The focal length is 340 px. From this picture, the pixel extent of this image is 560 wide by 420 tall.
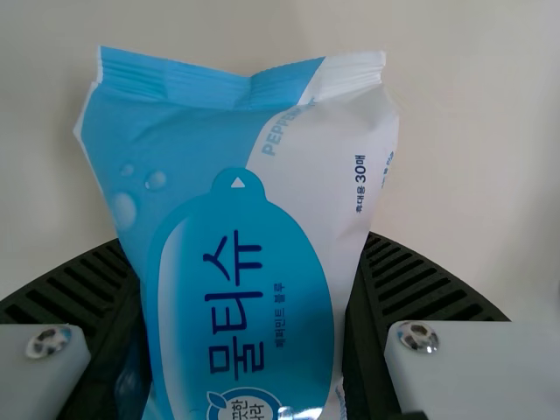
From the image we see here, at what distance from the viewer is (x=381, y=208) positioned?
0.526 ft

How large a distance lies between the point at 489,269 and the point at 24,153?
8.84 inches

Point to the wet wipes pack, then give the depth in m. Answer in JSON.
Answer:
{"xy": [237, 298], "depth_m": 0.084}

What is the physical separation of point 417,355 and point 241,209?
48mm

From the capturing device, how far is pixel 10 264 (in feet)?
0.493

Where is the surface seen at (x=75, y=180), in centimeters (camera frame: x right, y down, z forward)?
(-8.5, -1.0, 14.1)

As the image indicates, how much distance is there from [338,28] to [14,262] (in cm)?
17.0

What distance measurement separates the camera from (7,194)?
0.140 m

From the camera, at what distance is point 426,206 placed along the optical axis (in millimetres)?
162

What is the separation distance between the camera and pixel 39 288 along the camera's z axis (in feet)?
0.272

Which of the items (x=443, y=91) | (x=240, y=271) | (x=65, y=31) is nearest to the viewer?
(x=240, y=271)

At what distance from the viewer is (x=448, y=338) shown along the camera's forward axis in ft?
0.213

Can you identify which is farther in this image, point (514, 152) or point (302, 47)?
point (514, 152)

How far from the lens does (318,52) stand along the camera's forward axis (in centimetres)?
13.4

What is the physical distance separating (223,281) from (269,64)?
0.090 meters

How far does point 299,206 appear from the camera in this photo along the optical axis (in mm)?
84

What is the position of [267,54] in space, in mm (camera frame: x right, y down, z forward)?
(-5, -58, 132)

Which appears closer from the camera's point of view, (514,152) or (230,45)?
(230,45)
